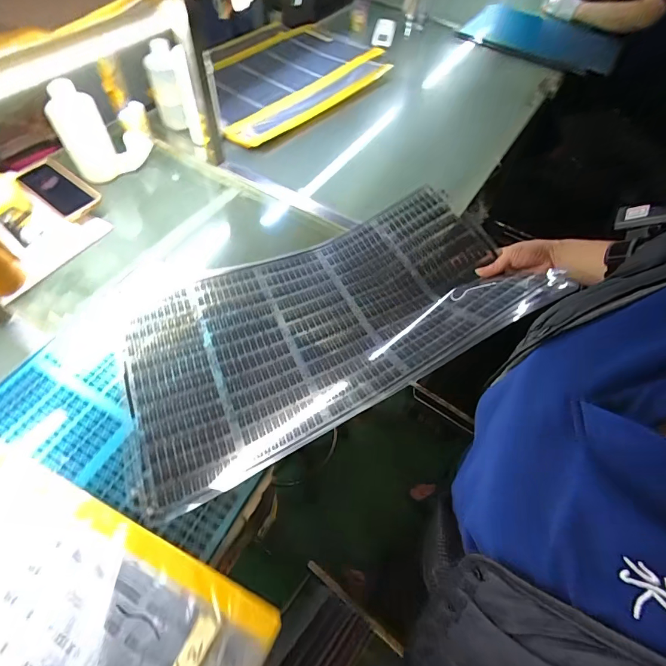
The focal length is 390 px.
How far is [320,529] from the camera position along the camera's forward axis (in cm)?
116.1

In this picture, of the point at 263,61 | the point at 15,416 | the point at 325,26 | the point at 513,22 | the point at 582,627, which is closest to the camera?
the point at 582,627

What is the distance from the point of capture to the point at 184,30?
2.171 feet

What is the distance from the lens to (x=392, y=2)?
135.0cm

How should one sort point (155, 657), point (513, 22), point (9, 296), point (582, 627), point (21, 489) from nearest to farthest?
point (582, 627) < point (155, 657) < point (21, 489) < point (9, 296) < point (513, 22)

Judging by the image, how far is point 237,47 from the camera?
118.4 cm

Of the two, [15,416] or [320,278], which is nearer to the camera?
[15,416]

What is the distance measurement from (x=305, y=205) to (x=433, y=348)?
46.3 centimetres

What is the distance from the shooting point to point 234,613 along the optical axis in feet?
1.19

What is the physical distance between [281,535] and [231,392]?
75.3cm

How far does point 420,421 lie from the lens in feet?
4.37

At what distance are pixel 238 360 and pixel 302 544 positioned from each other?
0.79 m

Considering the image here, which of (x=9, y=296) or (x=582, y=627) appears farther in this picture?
(x=9, y=296)

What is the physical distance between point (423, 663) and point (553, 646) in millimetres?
246

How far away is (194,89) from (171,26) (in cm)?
12.5

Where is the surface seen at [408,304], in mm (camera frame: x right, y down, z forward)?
(120, -45, 618)

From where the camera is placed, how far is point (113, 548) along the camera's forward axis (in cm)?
41.3

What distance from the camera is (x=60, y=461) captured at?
19.36 inches

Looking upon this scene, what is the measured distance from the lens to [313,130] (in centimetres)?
104.2

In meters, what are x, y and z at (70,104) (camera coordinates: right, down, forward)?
(-0.484, -0.422, 0.718)

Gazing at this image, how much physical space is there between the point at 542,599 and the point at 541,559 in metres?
0.02

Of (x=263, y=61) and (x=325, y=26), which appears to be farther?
(x=325, y=26)

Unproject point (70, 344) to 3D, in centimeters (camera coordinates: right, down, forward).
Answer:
(-40.0, 1.7, 59.4)
